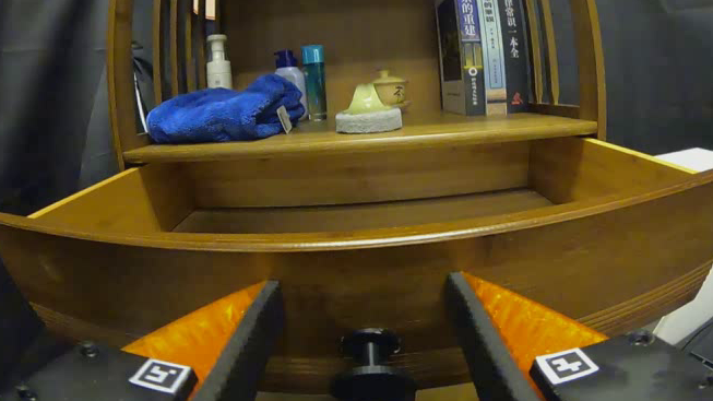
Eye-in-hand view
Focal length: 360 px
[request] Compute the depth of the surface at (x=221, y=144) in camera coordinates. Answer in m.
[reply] 0.381 meters
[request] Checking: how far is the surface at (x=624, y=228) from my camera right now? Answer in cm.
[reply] 16.0 centimeters
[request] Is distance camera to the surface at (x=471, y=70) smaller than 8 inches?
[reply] No
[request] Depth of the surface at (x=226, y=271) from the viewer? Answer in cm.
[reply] 15.9 centimeters
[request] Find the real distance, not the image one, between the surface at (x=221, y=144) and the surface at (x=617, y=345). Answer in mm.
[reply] 401 millimeters
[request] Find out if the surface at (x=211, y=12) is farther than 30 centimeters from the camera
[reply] Yes
